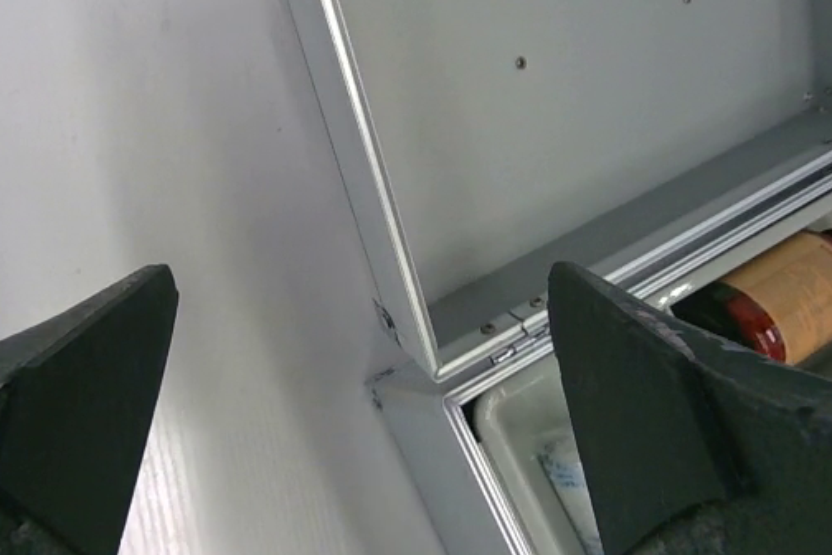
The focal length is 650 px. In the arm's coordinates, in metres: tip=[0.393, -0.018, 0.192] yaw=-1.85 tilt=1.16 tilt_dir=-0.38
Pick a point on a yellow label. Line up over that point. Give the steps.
Yellow label: pixel (804, 281)
Spot straight below the gripper: (285, 328)
Gap right in the picture ≈ 0.189 m
Gap up in the picture ≈ 0.009 m
Picture right, in the arm's axes = (cos(yaw), sin(yaw)) = (cos(-1.85), sin(-1.85)) = (-0.276, -0.961)
Picture up, in the arm's axes = (-sin(yaw), cos(yaw)) = (0.961, -0.276)
Move = gap right · picture right + gap up · picture up = 0.189 · (-0.276, -0.961) + 0.009 · (0.961, -0.276) = (-0.044, -0.184) m
New position = tip + move = (0.393, -0.018) + (-0.044, -0.184) = (0.349, -0.202) m
Distance to move = √((-0.044)² + (-0.184)²) = 0.189 m
Lined up already (within 0.02 m)? 0.189 ≥ 0.02, so no
